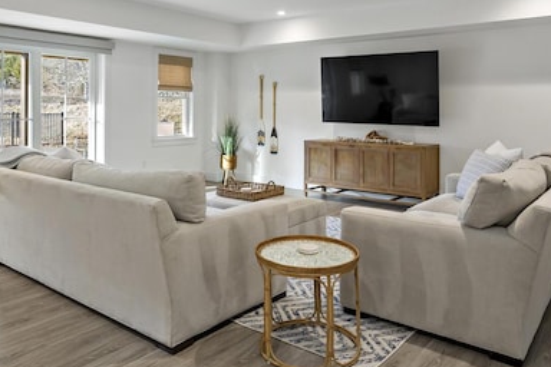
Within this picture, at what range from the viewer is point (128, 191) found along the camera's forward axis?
8.81 feet

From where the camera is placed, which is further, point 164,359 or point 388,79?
point 388,79

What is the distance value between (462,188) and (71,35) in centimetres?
459

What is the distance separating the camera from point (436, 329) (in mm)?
2749

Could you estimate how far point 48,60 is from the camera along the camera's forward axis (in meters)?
5.80

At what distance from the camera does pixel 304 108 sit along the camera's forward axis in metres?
7.28

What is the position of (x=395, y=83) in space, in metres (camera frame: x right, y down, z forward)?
(1.42, -1.21, 6.25)

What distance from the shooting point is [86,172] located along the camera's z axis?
3010mm

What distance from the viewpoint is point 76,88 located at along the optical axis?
20.2 ft

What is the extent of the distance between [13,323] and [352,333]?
182cm

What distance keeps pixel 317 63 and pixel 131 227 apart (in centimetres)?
517

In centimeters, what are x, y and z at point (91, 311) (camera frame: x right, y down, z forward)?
(-107, 74, 296)

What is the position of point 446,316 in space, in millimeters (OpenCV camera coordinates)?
(839, 650, 2697)

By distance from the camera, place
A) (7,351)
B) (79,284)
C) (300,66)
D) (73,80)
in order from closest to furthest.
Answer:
(7,351) → (79,284) → (73,80) → (300,66)

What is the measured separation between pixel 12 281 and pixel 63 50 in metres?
3.41

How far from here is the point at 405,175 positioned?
605cm

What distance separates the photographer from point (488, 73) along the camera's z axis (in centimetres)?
585

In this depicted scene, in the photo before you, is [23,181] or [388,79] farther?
[388,79]

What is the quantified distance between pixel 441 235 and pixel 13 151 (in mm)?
2920

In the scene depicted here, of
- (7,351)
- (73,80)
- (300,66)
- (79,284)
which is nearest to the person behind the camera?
(7,351)

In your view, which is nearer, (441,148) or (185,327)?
(185,327)

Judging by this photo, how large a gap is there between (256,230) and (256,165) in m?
4.99

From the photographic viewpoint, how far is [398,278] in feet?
9.19
